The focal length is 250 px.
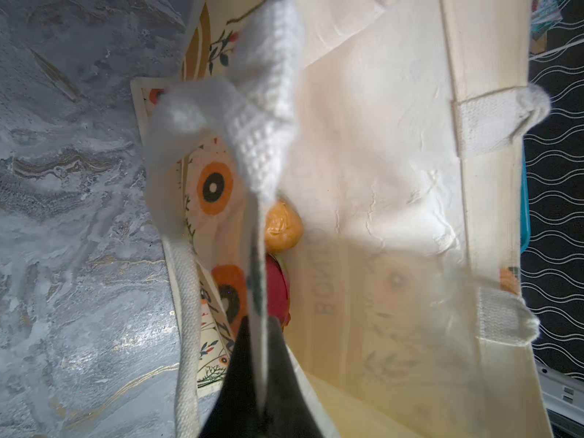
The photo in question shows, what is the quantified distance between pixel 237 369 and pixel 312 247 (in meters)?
0.239

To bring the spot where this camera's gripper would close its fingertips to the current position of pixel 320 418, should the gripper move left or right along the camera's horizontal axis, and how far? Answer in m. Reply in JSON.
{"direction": "right", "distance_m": 0.023}

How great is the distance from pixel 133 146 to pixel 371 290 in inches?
12.01

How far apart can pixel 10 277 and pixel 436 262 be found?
1.350 ft

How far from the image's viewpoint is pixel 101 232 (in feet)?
0.792

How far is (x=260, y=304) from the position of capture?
0.237 feet

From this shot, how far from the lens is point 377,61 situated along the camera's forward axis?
7.30 inches

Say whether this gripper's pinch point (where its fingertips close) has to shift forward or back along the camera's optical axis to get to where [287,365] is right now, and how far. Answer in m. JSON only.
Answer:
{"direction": "back", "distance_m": 0.023}

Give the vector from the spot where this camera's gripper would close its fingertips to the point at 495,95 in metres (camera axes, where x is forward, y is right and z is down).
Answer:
(0.078, 0.144, -0.122)

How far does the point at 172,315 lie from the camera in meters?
0.288

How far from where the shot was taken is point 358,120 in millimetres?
231

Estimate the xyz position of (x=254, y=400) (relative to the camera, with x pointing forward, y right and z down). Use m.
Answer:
(0.064, -0.010, 0.043)

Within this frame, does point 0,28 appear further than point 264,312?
Yes

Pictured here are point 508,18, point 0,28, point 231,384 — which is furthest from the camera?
point 0,28

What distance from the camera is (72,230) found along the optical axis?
227mm

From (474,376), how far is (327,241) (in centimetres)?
16.9

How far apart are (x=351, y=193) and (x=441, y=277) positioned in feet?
0.380

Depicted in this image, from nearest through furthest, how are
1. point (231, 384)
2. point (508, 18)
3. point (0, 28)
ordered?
point (231, 384) → point (508, 18) → point (0, 28)

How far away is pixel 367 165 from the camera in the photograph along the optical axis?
0.260m

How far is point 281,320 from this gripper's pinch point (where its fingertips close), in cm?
17.2

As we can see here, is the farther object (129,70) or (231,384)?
(129,70)

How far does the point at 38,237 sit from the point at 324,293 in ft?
0.993

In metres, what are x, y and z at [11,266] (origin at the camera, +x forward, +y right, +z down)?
(0.202, -0.263, 0.043)

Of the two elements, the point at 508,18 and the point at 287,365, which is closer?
the point at 287,365

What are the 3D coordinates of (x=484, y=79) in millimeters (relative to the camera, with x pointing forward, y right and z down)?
(173, 125, -86)

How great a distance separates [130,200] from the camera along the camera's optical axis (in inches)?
10.08

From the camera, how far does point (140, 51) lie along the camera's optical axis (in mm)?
256
